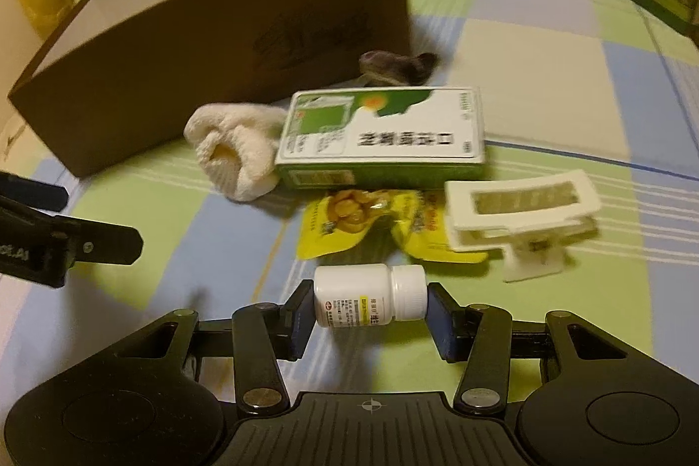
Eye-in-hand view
**Question:** I'm trying to tell which is farther from the camera, the brown box at <268, 8> or the bottle at <367, 293>.
**Answer:** The brown box, it's more distant.

**Question:** what is distance of the ribbed white cap to the camera
Use inches. No need to be exact.
**Answer:** Approximately 5 in.

**Question:** Tell me how far into the scene the green-and-white carton sits, measured from the camera. Use inches. No need to be exact.
**Answer:** It's 8 in away.

